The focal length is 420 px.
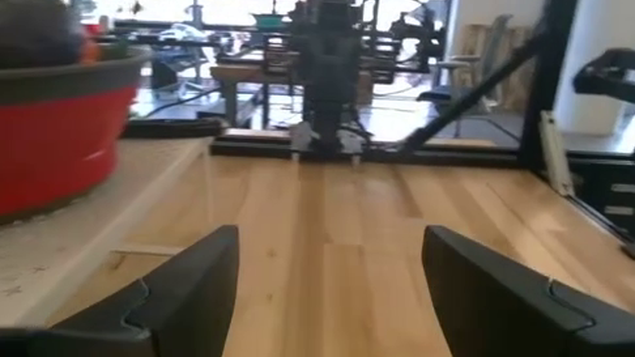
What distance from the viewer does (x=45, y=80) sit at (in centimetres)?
17.4

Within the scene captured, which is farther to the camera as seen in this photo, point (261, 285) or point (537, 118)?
point (537, 118)

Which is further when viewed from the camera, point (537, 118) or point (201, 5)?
point (201, 5)

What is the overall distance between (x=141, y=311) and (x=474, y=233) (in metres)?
0.522

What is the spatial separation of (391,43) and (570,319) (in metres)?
0.567

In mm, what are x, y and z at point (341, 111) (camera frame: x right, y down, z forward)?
(41, -116, 737)

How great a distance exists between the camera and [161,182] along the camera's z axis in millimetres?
283

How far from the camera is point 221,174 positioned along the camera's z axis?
0.676 meters

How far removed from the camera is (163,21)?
4.112 metres

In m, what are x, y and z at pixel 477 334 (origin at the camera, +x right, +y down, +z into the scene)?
(0.031, 0.030, 0.083)

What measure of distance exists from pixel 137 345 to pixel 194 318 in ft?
0.062

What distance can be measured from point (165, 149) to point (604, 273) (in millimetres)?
463

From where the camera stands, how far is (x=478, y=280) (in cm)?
8.2

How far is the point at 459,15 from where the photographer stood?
400.1cm

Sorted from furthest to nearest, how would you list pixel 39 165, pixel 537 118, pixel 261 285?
pixel 537 118 → pixel 261 285 → pixel 39 165

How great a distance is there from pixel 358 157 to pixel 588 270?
38.7 cm

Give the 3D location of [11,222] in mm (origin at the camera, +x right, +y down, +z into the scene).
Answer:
(-156, 23, 208)

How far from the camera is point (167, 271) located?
0.076 m

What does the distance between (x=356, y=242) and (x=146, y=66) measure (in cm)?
32.2

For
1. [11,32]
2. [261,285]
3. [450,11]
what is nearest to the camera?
[11,32]

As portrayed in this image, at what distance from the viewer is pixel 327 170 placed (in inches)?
28.13

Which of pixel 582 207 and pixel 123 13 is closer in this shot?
pixel 582 207

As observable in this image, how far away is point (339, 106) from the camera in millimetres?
733
